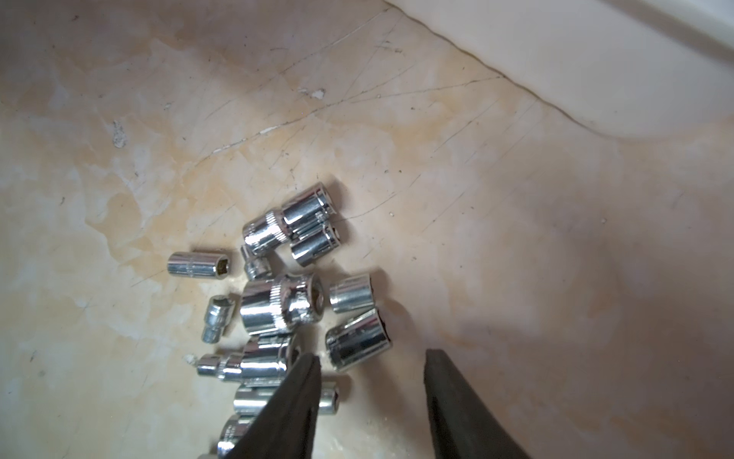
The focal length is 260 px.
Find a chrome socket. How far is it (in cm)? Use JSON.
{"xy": [358, 338], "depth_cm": 11.3}
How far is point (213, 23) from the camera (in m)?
0.153
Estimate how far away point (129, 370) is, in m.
0.133
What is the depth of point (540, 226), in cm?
12.1
